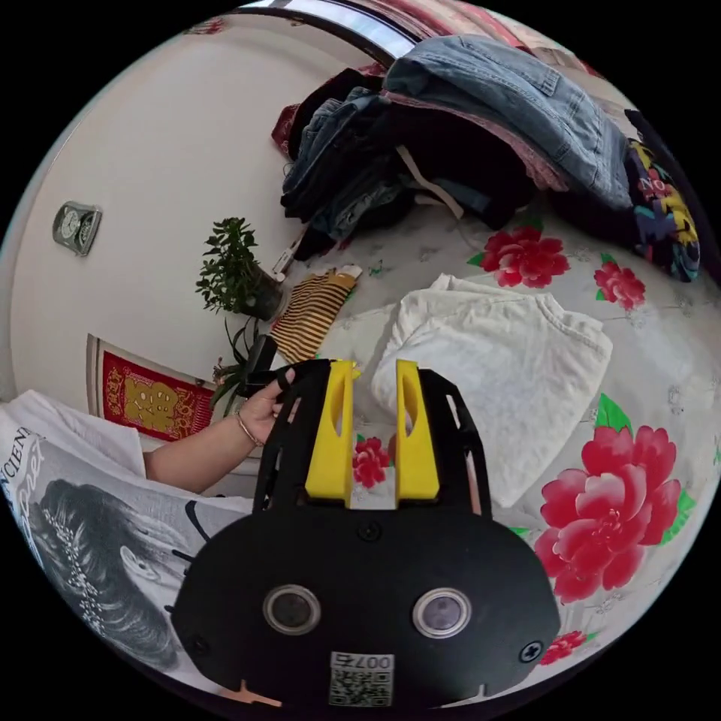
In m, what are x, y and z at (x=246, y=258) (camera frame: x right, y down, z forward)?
(-0.442, -0.426, 0.699)

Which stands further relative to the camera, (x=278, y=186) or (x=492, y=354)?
(x=278, y=186)

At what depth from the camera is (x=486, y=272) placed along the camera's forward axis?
268 mm

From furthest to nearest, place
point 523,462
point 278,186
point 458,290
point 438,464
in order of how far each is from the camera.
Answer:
1. point 278,186
2. point 458,290
3. point 523,462
4. point 438,464

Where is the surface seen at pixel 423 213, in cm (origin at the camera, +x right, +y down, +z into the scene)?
(15.7, -36.9, 41.6)

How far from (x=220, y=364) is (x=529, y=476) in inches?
54.39

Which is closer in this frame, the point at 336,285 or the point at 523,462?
the point at 523,462

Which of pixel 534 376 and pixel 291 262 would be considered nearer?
pixel 534 376

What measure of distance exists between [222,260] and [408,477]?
95.9 cm

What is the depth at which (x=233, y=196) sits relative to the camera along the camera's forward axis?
0.788 meters

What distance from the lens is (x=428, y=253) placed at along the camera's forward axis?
0.366 metres

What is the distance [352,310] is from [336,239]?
0.326m

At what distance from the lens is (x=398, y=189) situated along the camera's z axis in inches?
14.93

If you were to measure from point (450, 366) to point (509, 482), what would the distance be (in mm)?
152

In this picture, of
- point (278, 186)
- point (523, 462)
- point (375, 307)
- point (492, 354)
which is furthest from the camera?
point (278, 186)

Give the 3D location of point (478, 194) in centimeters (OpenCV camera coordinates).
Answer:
(19.7, -28.5, 24.6)

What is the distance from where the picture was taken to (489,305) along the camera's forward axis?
0.816 ft

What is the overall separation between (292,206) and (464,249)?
461 mm

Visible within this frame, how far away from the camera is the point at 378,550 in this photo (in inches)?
1.55

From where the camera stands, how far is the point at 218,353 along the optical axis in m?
1.103

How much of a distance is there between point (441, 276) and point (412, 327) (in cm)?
10.2

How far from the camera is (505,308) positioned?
23.1 centimetres

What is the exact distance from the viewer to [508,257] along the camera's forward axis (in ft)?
0.807
